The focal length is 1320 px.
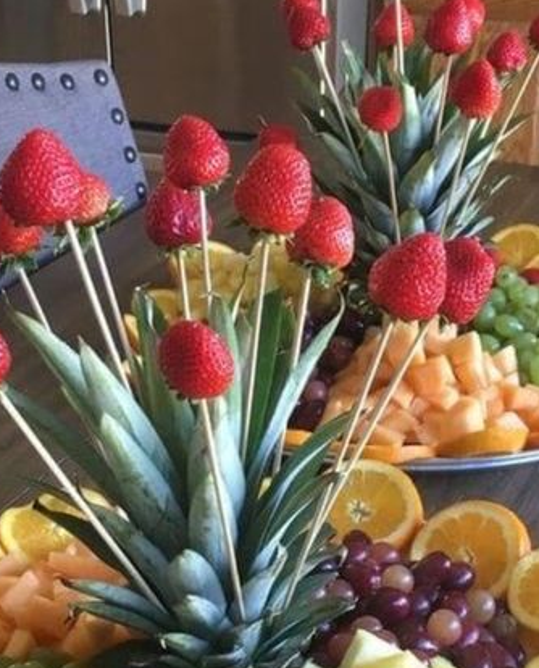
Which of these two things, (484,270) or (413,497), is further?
(413,497)

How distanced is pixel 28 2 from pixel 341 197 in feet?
6.55

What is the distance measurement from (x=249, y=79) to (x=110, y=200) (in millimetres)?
2356

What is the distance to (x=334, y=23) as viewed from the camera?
9.77ft

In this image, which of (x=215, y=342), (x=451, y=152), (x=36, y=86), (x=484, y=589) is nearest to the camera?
(x=215, y=342)

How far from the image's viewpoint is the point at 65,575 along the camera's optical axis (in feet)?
3.14

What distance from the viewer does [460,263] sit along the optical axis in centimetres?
83

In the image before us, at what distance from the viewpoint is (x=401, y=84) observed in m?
1.49

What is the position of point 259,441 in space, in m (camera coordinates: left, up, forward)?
(0.01, -0.07, 0.86)

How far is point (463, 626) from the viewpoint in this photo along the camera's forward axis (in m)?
0.92

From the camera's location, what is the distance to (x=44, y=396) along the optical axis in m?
1.38

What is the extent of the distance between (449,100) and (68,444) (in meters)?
0.86

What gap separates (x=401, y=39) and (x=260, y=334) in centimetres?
75

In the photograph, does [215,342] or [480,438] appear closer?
[215,342]

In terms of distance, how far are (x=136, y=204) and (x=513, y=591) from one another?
1174mm

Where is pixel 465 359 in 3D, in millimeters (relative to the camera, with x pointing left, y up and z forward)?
(-194, -25, 1306)

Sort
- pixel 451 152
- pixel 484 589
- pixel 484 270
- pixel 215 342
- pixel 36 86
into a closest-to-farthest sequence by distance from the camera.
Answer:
pixel 215 342, pixel 484 270, pixel 484 589, pixel 451 152, pixel 36 86

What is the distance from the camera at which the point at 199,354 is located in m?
0.69

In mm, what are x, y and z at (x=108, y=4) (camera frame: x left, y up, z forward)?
(380, 777, 3227)

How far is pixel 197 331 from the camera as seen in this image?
690 mm

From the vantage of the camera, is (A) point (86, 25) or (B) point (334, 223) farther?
(A) point (86, 25)

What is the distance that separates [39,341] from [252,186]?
0.16 meters

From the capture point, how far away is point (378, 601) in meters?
0.92
